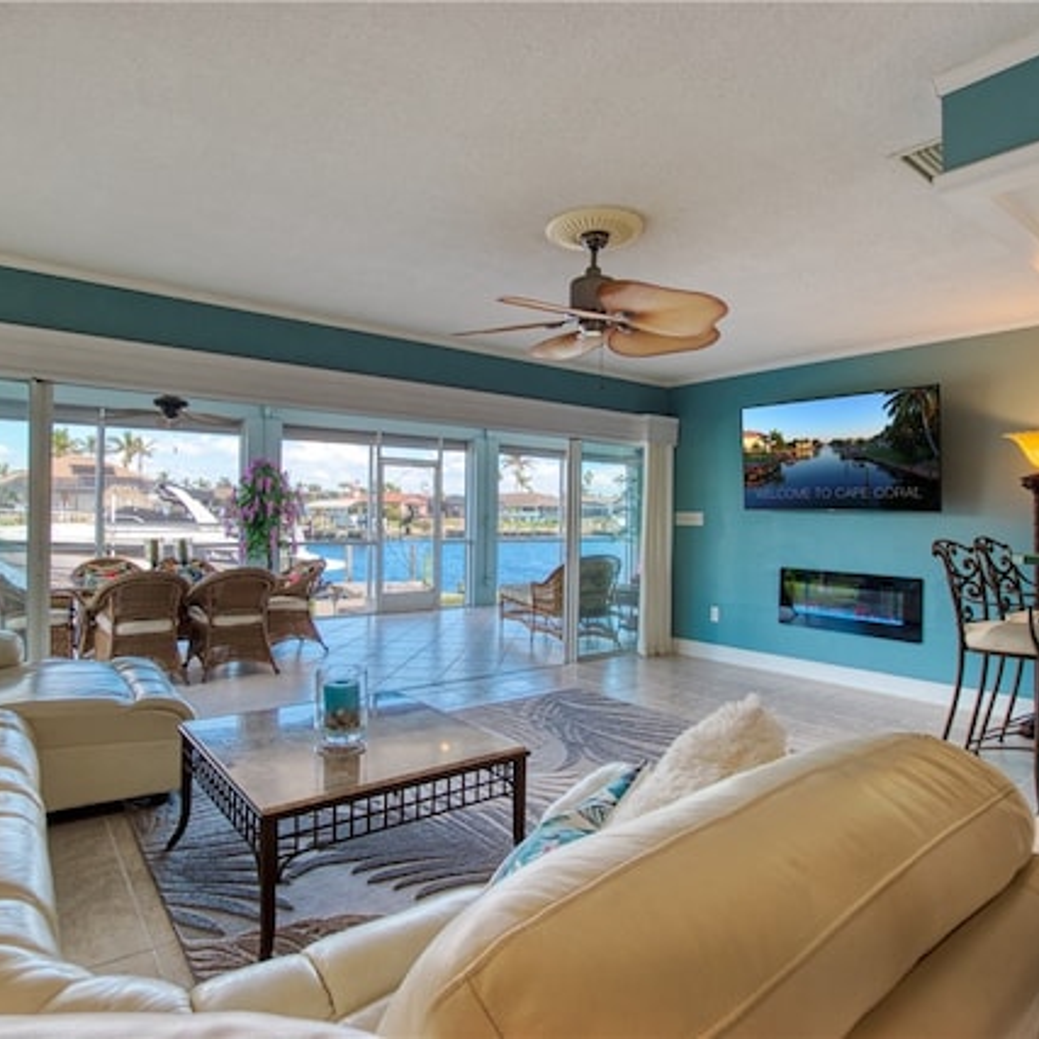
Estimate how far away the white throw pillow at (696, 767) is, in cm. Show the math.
Edges: (609, 816), (788, 741)
True span ≈ 31.8 cm
Span in pixels = sqrt((788 - 609)^2 + (816 - 741)^2) = 194 px
Focal length ≈ 680 px
Depth = focal length * true span / span in pixels = 680 * 31.8 / 194 = 111.5 cm
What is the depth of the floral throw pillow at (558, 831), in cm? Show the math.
Edges: (491, 885), (643, 762)
True span ≈ 35.6 cm
Span in pixels = sqrt((643 - 491)^2 + (885 - 762)^2) = 196 px
Depth = focal length * true span / span in pixels = 680 * 35.6 / 196 = 123.5 cm
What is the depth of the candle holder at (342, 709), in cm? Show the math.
Edges: (342, 665), (342, 753)
True span ≈ 29.3 cm
Span in pixels = 753 - 665 = 88 px
Depth = focal length * true span / span in pixels = 680 * 29.3 / 88 = 226.4 cm
